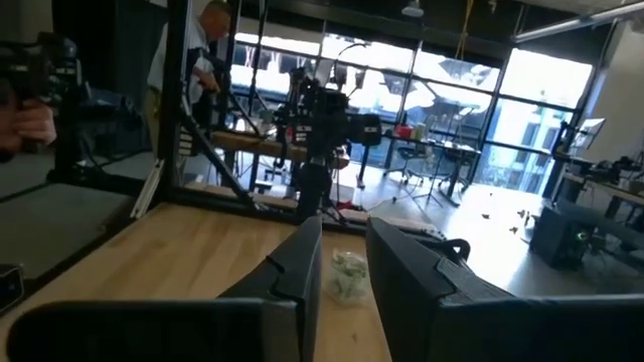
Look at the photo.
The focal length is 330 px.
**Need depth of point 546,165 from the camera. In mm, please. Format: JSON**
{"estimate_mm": 4608}

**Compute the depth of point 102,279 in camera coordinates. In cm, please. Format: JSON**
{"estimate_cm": 49.5}

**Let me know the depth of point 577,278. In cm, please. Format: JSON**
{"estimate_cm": 292.0}

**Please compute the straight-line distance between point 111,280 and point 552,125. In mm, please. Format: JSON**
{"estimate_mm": 5521}

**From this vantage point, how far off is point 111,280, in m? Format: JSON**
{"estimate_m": 0.497}

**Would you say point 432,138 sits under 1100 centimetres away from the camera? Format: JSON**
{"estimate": true}

